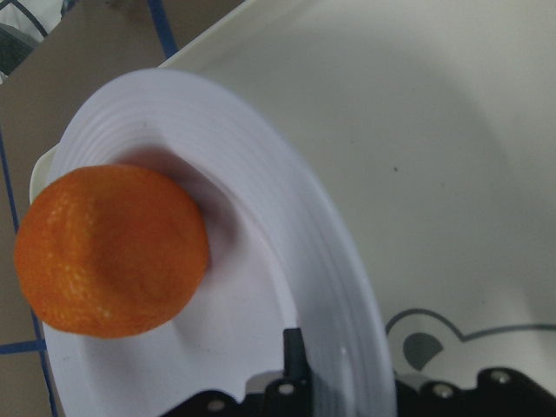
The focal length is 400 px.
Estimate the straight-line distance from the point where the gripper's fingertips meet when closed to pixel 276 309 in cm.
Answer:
2.3

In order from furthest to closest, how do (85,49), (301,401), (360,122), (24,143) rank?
(24,143)
(85,49)
(360,122)
(301,401)

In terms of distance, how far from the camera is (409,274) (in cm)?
16.5

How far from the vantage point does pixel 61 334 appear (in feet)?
0.715

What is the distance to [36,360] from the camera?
0.365 m

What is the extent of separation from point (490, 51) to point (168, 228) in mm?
136

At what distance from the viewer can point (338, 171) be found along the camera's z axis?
18.1cm

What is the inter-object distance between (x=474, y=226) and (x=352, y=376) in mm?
74

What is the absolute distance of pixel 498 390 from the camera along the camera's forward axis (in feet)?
0.335

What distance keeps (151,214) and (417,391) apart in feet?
0.355

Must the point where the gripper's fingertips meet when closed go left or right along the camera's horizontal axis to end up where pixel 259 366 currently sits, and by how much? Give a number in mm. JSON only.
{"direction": "left", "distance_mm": 21}

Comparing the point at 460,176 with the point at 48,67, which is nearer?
the point at 460,176

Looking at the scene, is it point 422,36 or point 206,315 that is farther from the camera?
point 206,315

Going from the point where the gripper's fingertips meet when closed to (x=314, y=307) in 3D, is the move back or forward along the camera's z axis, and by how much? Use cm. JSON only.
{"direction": "back", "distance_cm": 4.0}

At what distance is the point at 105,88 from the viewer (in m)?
0.160

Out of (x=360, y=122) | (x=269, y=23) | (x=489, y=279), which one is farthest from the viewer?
(x=269, y=23)

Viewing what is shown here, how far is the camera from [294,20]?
18.8 centimetres

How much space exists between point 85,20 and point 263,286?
24.2cm

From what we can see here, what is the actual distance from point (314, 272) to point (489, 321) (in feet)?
0.253

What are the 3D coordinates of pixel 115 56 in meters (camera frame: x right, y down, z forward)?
(-0.111, -0.099, 0.267)

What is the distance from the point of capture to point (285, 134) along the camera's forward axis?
0.196 metres

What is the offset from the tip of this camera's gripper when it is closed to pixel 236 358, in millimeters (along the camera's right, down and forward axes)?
(-32, 8, 20)

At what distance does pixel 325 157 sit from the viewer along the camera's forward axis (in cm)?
18.4

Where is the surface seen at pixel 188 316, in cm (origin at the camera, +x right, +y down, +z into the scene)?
(-4.6, 5.3, 19.3)

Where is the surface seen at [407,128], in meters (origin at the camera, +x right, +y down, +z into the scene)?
(0.050, -0.031, 0.162)

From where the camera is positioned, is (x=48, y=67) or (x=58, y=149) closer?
(x=58, y=149)

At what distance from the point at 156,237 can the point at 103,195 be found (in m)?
0.024
